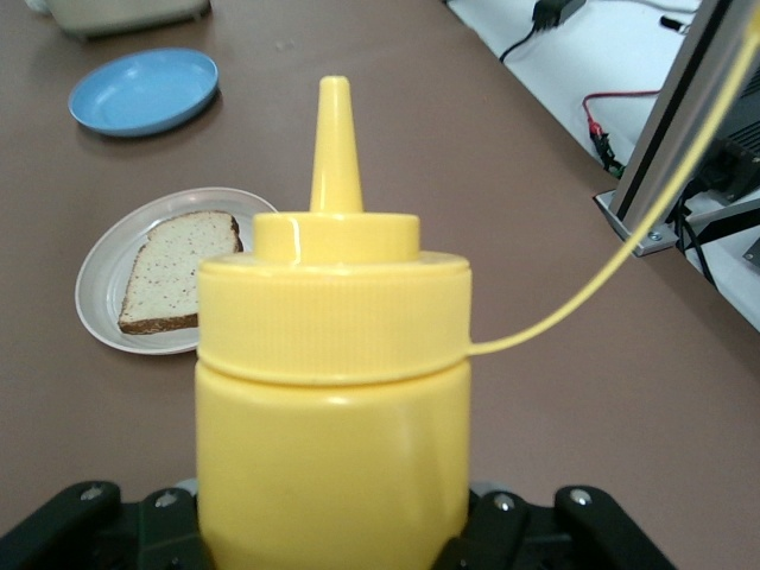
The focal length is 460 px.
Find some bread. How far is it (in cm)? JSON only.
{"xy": [159, 303], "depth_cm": 40.9}
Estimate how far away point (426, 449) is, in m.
0.089
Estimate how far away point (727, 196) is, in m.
0.461
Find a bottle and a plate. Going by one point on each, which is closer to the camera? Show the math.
Bottle: at (334, 368), depth ≈ 8.0 cm
Plate: at (149, 92), depth ≈ 65.0 cm
Compare the depths: 8.0 < 65.0
Closer to the camera: bottle
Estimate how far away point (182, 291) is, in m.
0.415
